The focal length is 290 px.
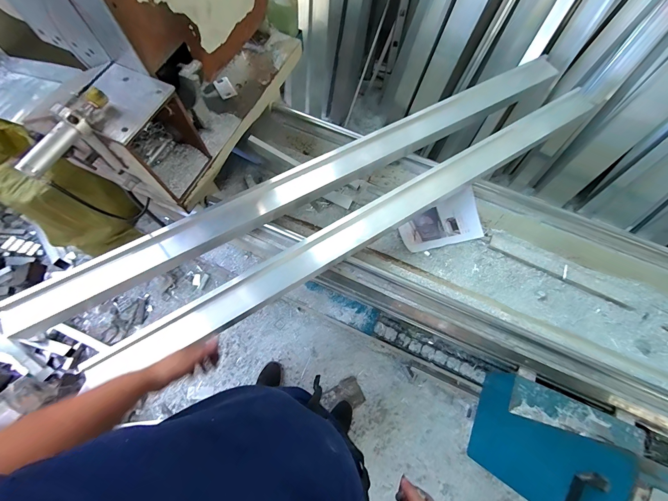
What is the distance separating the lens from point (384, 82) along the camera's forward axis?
1.773 metres

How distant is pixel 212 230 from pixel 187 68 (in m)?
0.412

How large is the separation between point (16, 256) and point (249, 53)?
1.466 metres

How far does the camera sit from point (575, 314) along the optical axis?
977 mm

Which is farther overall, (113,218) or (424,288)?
(113,218)

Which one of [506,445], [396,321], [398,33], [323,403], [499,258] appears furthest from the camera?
[398,33]

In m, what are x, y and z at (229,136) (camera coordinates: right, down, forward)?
(-0.337, -0.370, 0.951)

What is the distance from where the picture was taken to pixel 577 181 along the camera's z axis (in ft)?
5.002

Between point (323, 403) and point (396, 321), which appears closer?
point (396, 321)

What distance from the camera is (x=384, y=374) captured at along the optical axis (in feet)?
4.522

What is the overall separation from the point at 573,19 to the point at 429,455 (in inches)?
72.27

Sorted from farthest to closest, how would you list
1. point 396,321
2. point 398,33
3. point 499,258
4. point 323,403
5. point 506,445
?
point 398,33
point 323,403
point 396,321
point 499,258
point 506,445

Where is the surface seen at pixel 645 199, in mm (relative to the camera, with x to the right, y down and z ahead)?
(1540, -250, 1452)

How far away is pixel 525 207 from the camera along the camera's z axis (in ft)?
3.377

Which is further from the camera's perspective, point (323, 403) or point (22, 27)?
point (323, 403)

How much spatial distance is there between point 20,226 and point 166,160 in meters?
1.268

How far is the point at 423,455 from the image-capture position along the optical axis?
4.176ft

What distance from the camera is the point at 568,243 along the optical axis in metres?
1.041

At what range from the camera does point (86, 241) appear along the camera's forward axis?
128.8 cm

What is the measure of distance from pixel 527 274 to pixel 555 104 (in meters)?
0.620

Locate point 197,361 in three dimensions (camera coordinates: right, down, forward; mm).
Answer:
(-245, 198, 526)

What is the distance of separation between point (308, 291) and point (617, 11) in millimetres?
1605

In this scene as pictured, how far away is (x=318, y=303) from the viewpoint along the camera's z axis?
3.807 feet
